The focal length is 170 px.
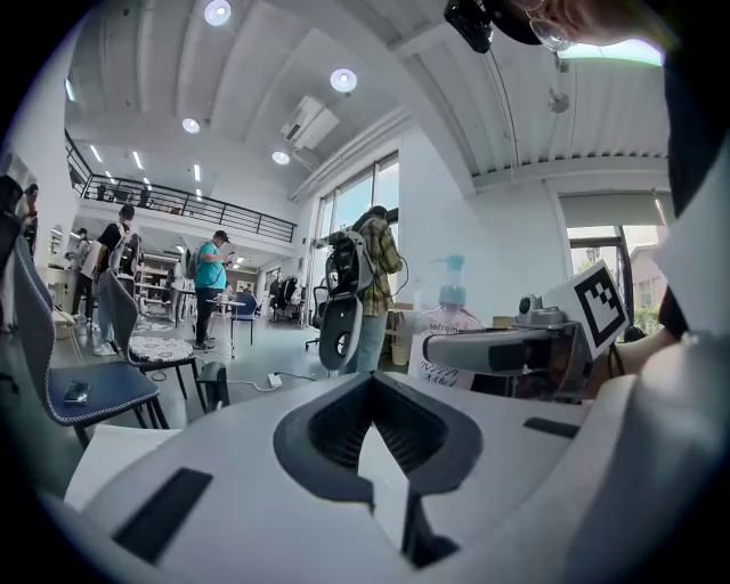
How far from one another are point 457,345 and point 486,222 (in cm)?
242.3

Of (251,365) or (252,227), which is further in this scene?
(252,227)

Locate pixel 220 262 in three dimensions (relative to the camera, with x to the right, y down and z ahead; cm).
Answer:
(-190.3, -30.7, 182.4)

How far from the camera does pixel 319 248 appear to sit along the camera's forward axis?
14.550 ft

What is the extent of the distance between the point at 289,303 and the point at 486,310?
15.858 ft

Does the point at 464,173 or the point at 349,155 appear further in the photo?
the point at 349,155

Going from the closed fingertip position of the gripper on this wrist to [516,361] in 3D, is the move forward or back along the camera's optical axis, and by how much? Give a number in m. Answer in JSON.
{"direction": "back", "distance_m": 0.019}

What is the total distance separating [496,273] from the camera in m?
1.759

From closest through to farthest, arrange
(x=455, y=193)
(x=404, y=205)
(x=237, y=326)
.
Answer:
(x=455, y=193) → (x=404, y=205) → (x=237, y=326)

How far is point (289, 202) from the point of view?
540.6 centimetres

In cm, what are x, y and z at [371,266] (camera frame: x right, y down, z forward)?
(2.5, -12.2, 102.7)

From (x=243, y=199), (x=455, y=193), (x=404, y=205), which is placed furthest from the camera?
(x=243, y=199)

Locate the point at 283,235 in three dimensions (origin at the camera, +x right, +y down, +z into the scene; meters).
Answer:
(-2.837, -1.732, 5.360)

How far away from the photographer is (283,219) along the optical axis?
17.497ft

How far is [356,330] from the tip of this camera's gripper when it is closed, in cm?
79.6

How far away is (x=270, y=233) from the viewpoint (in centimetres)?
505.2

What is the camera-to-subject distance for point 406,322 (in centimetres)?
225.4

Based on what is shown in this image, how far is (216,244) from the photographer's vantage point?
1814 millimetres

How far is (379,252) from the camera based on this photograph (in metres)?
1.060

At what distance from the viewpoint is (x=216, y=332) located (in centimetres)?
245.8

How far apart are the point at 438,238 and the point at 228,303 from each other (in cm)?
282.2

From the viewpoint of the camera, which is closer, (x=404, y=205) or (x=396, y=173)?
(x=404, y=205)

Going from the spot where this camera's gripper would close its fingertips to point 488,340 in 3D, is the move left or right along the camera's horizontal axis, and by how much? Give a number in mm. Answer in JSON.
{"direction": "right", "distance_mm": 79}

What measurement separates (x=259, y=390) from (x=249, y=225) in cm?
519.3

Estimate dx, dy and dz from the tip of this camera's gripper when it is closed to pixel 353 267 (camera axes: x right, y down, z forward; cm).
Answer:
(-9.2, -16.7, 89.9)

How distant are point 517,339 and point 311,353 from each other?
2.581m

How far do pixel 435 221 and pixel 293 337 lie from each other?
3235 millimetres
